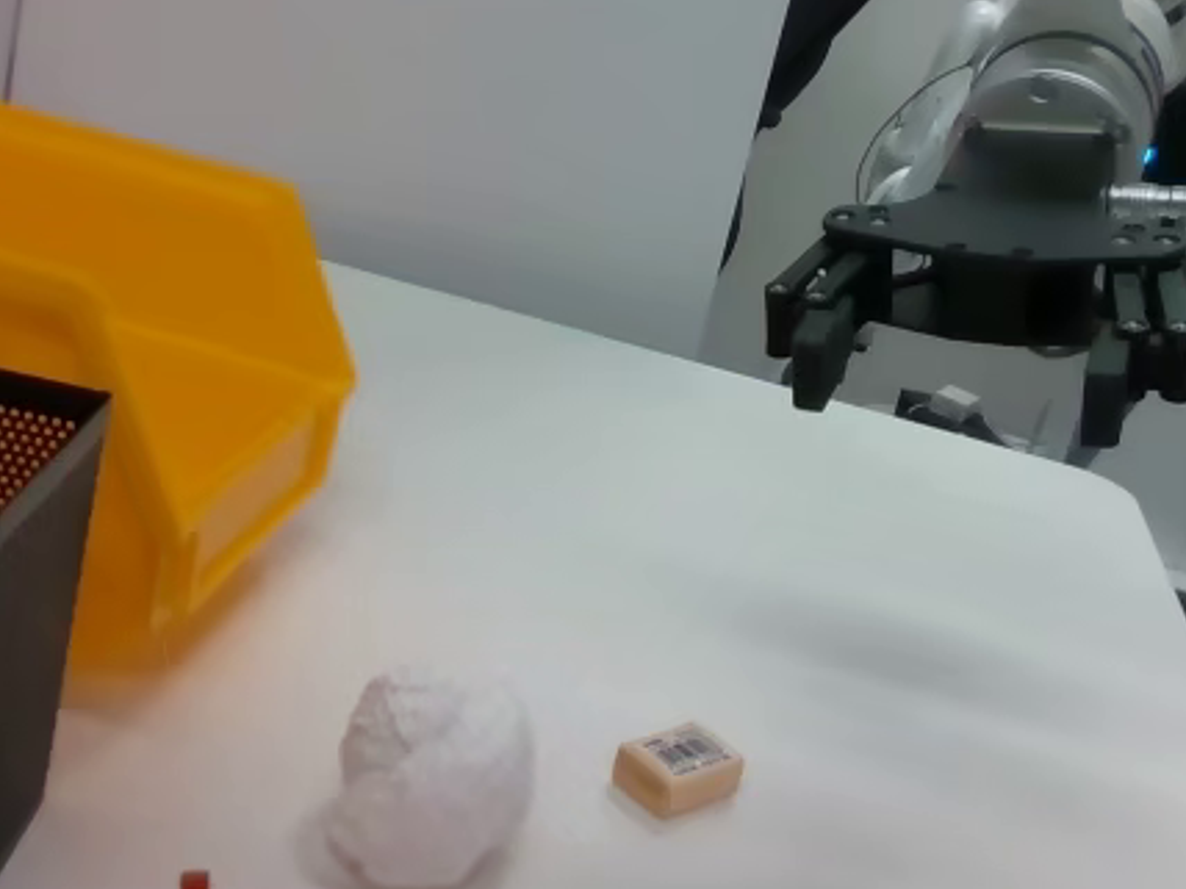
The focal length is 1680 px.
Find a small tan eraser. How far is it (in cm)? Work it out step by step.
Location: (677, 768)
Endpoints: (618, 789), (734, 753)
Size in pixels = sqrt((734 - 618)^2 + (789 - 753)^2) = 121 px
Physical size: about 3.5 cm
Depth = focal length * physical size / size in pixels = 1680 * 3.5 / 121 = 48.6 cm
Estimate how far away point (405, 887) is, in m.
0.414
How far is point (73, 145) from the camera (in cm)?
55.6
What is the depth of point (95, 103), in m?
0.903
